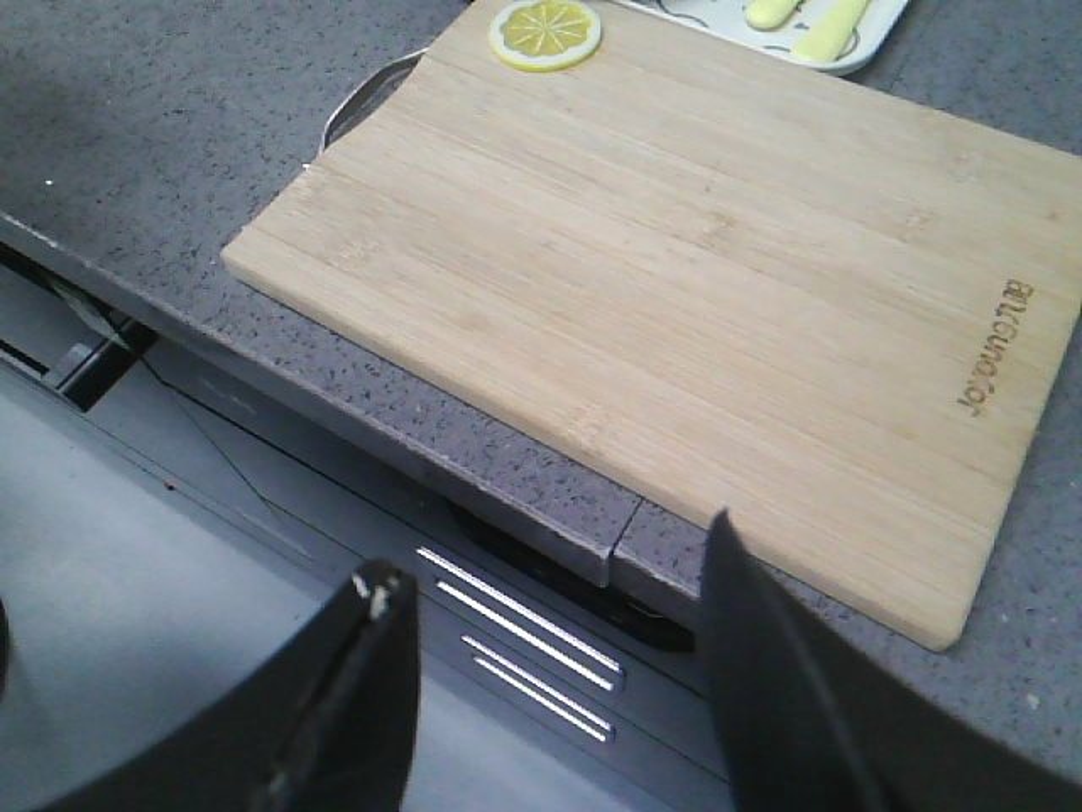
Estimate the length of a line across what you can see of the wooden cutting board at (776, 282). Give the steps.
Actual span ≈ 32.0 cm
Endpoints: (405, 85), (1037, 420)
Apparent span = sqrt((1037 - 405)^2 + (420 - 85)^2) = 715 px
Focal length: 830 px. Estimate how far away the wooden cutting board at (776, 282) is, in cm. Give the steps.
Depth = focal length * actual span / apparent span = 830 * 32.0 / 715 = 37.1 cm
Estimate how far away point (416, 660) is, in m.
0.105
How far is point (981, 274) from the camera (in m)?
0.345
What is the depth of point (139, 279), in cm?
38.8
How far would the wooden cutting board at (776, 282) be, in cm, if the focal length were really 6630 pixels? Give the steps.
Depth = focal length * actual span / apparent span = 6630 * 32.0 / 715 = 296.7 cm
